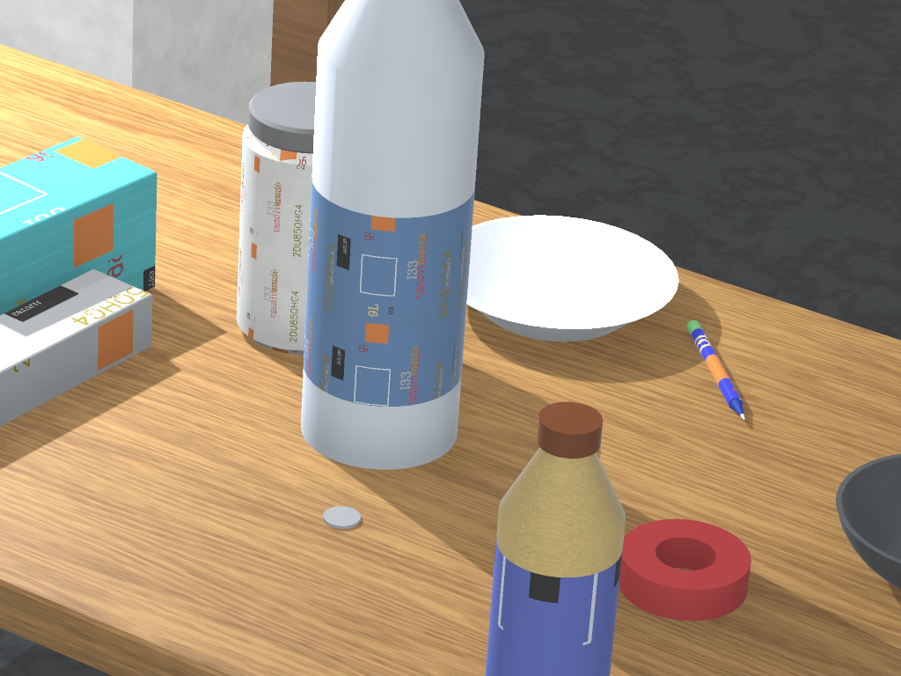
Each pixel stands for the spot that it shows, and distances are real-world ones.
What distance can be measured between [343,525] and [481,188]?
2.215 m

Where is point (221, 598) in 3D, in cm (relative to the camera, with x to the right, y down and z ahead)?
(-11.8, 13.4, 168.1)

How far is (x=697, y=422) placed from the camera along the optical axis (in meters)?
1.870

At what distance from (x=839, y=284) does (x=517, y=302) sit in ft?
6.069

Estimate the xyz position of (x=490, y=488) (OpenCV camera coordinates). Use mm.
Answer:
(22, 82, 1792)

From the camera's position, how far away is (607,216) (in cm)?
389.6

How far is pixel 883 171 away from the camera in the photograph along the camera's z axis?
159.61 inches

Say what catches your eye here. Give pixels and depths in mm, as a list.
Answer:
- coin [341, 517]: 1753 mm
- pen [715, 367]: 1912 mm

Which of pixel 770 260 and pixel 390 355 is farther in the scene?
pixel 770 260

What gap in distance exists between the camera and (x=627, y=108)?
4.170 m

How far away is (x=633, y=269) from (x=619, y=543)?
0.481 m

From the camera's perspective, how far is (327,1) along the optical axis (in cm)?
403.2

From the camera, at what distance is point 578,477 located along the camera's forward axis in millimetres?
1522

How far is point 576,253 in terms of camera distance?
6.633 feet

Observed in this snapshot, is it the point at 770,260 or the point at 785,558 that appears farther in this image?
the point at 770,260

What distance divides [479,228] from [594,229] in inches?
2.83

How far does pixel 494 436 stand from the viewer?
184.2 centimetres

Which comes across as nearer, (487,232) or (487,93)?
(487,232)
